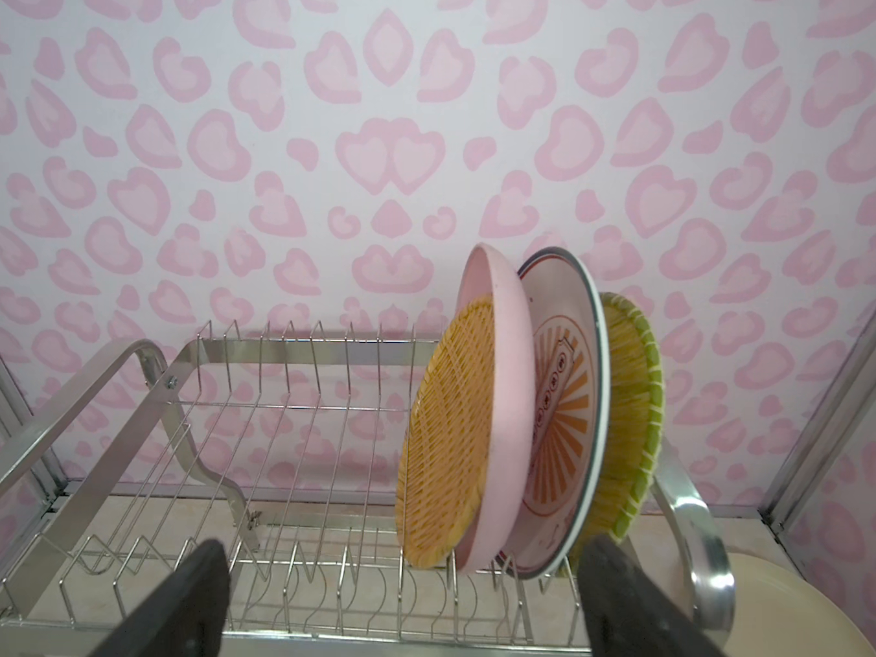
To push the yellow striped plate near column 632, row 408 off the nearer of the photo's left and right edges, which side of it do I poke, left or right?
Left

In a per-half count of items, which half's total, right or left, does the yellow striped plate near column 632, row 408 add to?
Right

